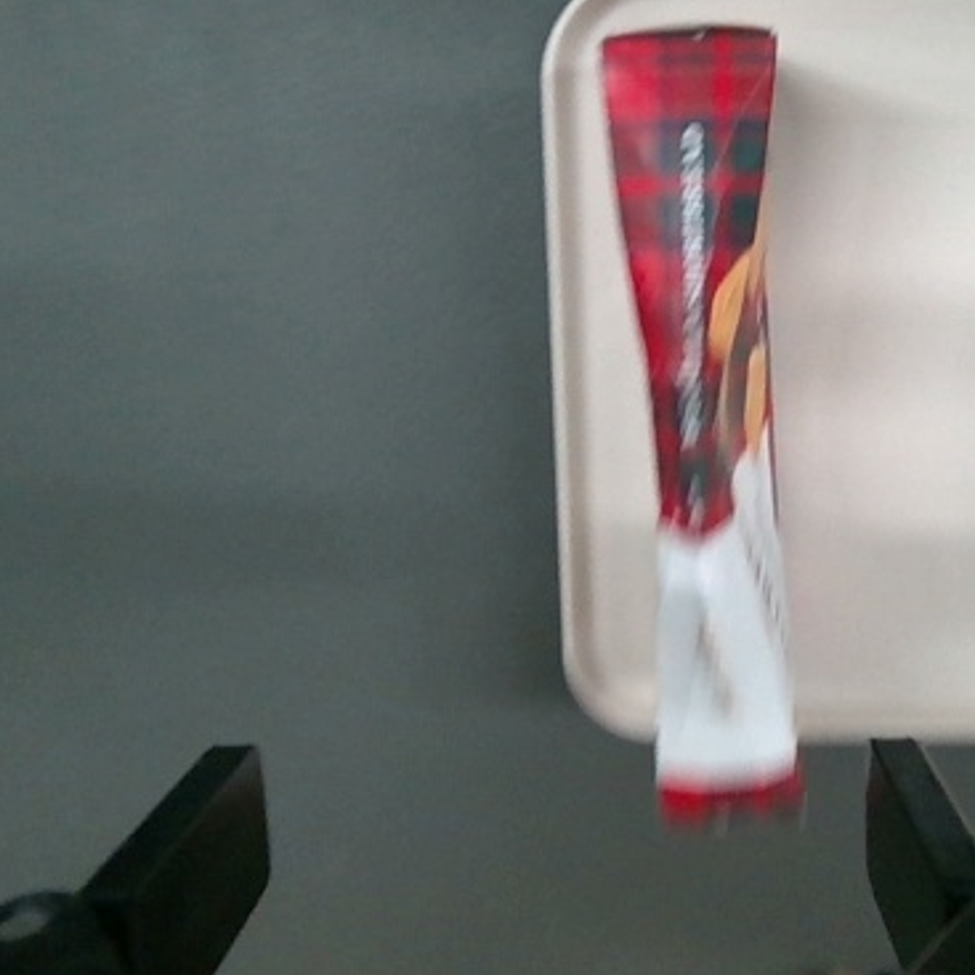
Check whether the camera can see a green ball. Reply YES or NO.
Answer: NO
